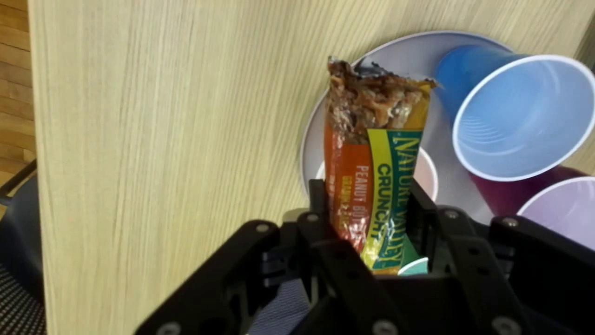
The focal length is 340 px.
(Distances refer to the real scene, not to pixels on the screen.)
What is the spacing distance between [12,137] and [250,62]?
1.357m

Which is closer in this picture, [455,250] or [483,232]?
[455,250]

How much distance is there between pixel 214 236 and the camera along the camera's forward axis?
435mm

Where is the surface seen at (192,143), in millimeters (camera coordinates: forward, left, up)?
(386, 121, 28)

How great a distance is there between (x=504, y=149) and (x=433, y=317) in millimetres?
258

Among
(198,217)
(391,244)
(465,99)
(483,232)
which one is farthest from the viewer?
(198,217)

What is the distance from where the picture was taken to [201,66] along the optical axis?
1.152 feet

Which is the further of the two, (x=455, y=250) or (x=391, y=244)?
(x=391, y=244)

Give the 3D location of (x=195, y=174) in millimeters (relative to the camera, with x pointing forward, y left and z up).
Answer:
(402, 123, -8)

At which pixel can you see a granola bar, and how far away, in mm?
(372,176), 138 mm

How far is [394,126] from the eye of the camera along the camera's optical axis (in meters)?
0.135

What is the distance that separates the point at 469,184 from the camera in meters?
0.379

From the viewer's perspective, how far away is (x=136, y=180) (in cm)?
41.1

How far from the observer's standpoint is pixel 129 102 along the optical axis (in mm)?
373

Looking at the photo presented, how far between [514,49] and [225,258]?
0.350 meters

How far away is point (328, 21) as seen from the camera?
32.7 centimetres

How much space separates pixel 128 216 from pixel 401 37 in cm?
38.1

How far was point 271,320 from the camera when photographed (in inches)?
18.60
